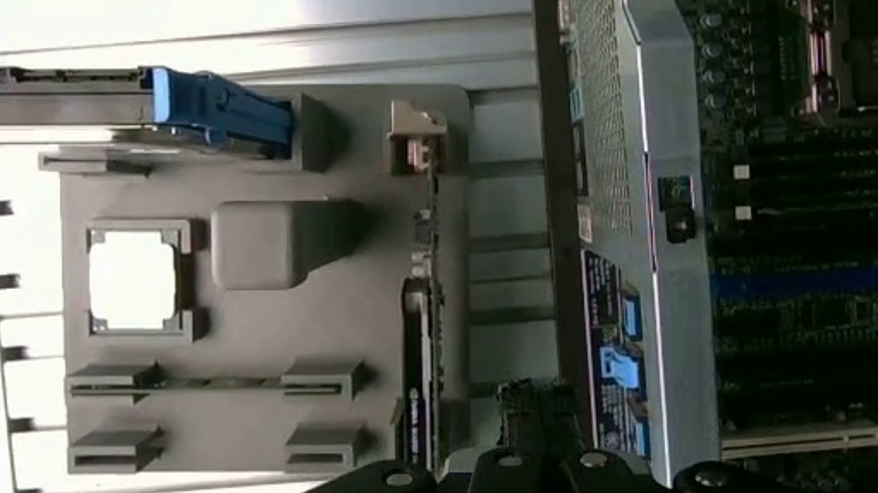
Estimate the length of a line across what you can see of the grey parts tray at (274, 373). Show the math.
True span: about 21.6 cm
Edge pixels: (64, 279), (466, 279)
Span in the image = 466 - 64 = 402 px
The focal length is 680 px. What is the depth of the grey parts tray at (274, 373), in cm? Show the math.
Distance = focal length * true span / span in the image = 680 * 21.6 / 402 = 36.5 cm
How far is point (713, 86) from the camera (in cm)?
34.5
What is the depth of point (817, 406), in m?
0.353
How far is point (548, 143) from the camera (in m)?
0.351
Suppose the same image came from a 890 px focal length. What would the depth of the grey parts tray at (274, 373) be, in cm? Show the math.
Distance = focal length * true span / span in the image = 890 * 21.6 / 402 = 47.8 cm
